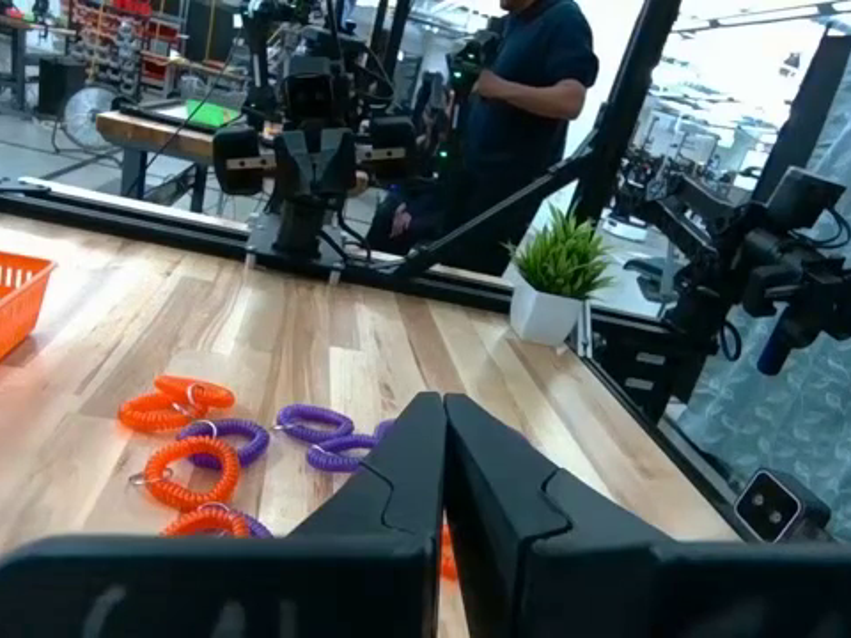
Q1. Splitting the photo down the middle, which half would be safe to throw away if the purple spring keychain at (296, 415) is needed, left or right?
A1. right

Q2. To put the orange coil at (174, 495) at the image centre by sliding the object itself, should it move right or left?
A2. right

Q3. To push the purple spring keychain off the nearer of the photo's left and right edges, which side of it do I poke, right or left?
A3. right

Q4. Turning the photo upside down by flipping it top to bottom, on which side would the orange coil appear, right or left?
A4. left

